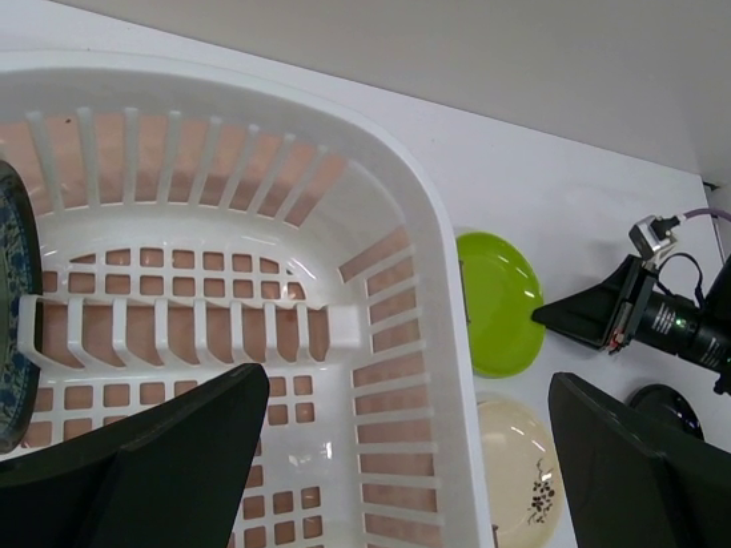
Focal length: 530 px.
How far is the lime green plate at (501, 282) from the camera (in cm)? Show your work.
Real size ~ 14.7 cm
Edges: (495, 236), (512, 373)
Size in pixels = sqrt((512 - 495)**2 + (373 - 236)**2) = 138 px
Distance from the camera = focal length * real size / size in pixels = 530 * 14.7 / 138 = 56.5 cm
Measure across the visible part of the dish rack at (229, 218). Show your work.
Real size ~ 25.8 cm
Edges: (24, 352), (463, 334)
Size in pixels = sqrt((463 - 24)**2 + (352 - 334)**2) = 439 px
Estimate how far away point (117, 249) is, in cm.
37.7
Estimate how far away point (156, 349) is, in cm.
33.7
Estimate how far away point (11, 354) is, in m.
0.29
